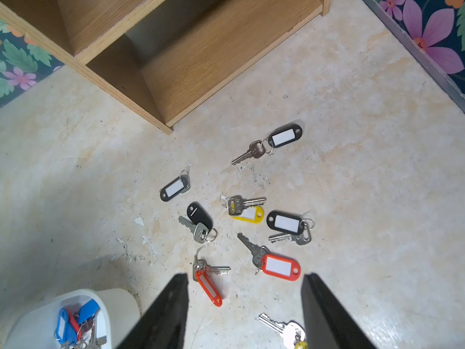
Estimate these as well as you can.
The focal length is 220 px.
How far should you strafe to line up with the yellow tag at (251,215)? Answer in millimetres. Return JSON. Use signs: + is left.
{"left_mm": -20}
How far should you strafe to line up with the black key tag at (288,223)? Answer in millimetres. Return JSON. Use signs: + is left.
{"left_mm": -65}
Would moving the gripper 220 millimeters in its pointing direction leave it still before the yellow tag at (251,215)? Return JSON.
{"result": false}
